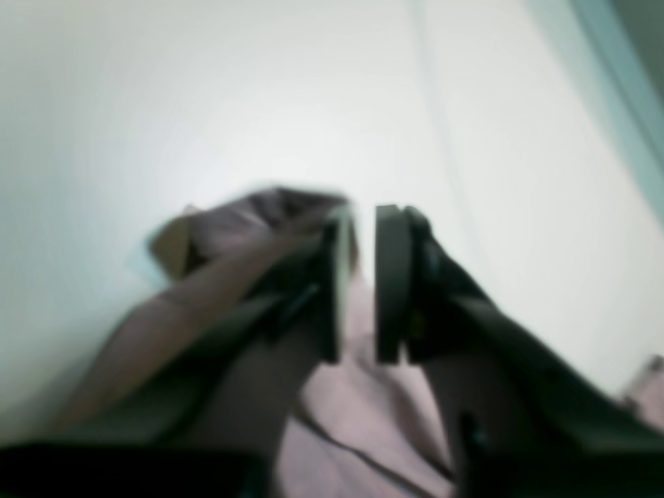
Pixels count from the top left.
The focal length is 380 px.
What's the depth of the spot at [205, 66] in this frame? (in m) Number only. 0.201
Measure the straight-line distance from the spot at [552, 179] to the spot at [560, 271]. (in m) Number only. 0.081
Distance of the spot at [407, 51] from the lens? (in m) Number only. 0.256
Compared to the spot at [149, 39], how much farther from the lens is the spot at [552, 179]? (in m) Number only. 0.120
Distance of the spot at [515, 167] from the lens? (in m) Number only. 0.292
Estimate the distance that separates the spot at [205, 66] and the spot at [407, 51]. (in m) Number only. 0.136
